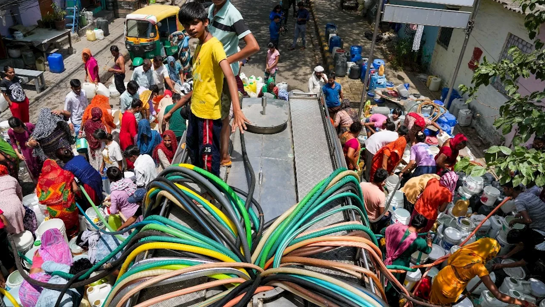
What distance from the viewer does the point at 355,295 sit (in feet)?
6.62

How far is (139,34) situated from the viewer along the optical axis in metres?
12.4

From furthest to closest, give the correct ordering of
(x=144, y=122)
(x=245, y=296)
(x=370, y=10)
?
(x=370, y=10)
(x=144, y=122)
(x=245, y=296)

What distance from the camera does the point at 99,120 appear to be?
21.0 ft

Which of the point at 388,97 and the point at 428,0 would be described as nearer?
the point at 428,0

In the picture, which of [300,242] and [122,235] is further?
[122,235]

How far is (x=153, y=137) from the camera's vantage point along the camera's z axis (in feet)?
20.9

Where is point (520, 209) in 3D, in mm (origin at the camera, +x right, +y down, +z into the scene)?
(3647, 826, 5461)

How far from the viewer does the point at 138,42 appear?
1224cm

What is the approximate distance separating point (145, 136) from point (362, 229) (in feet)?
15.7

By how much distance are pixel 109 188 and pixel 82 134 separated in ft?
4.75

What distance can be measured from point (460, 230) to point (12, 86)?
28.0ft

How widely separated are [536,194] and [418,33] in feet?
26.2

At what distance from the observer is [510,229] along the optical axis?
5508 millimetres

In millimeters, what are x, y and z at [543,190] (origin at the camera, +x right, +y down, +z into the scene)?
(4135, 564, 5664)

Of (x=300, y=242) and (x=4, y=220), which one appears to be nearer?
(x=300, y=242)

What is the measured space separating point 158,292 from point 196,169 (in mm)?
910

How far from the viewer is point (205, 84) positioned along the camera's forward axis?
3.31 meters

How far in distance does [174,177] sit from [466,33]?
327 inches

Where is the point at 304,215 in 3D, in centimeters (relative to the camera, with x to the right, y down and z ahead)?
(22, 42, 253)

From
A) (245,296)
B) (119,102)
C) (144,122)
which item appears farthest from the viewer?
(119,102)

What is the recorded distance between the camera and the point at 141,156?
5.47 meters

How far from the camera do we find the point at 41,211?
17.6 feet
